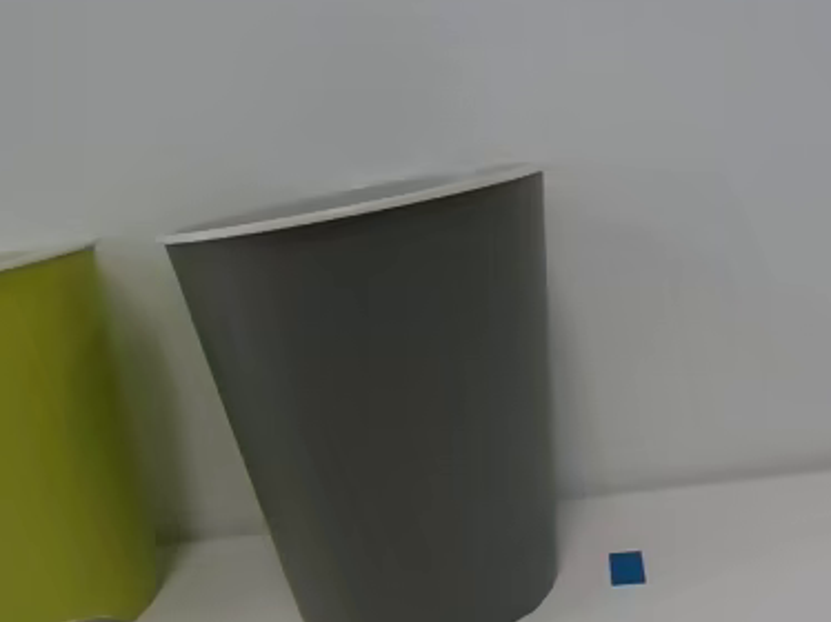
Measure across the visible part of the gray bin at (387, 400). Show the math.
Physical size ≈ 16.2 cm
Edge pixels: (245, 455), (548, 385)
Apparent size = √((548 − 245)² + (455 − 385)²) = 311 px
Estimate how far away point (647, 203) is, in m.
0.54
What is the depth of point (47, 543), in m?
0.49
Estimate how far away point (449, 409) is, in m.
0.41
